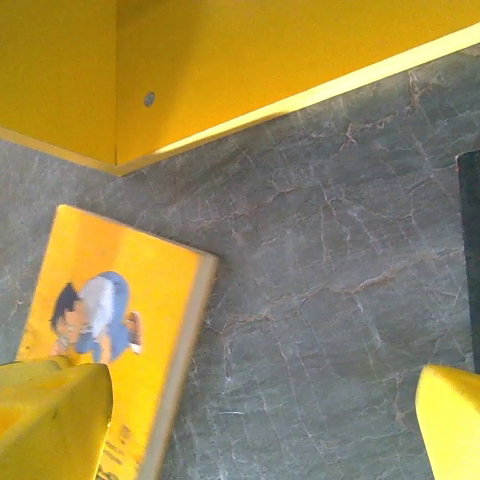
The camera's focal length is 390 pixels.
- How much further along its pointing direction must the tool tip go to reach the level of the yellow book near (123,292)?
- Close to 12.1 centimetres.
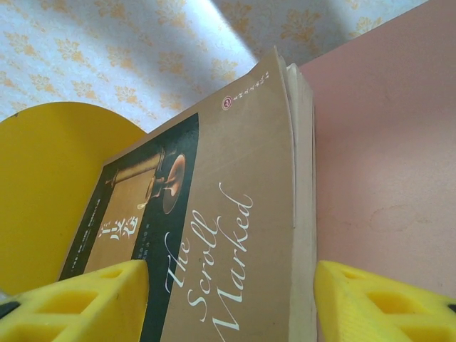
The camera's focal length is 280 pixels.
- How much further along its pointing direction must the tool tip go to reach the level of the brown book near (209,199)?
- Close to 4.9 centimetres.
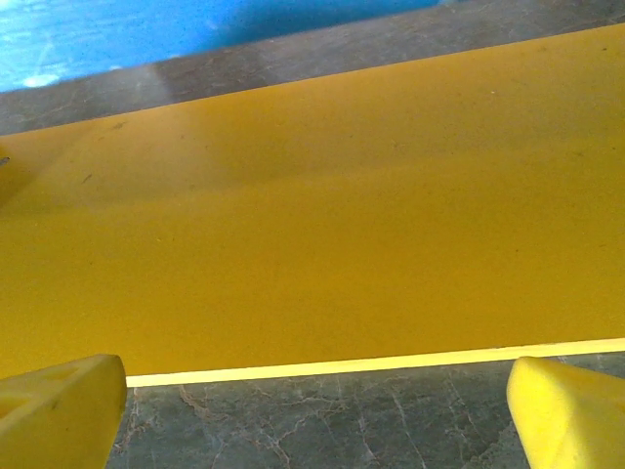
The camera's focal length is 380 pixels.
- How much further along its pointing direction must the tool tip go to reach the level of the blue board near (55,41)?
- Close to 34.0 centimetres.
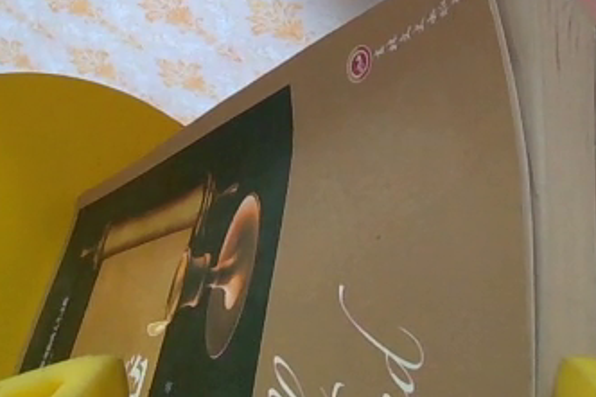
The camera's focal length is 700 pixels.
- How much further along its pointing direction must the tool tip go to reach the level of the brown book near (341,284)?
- Close to 3.0 centimetres.
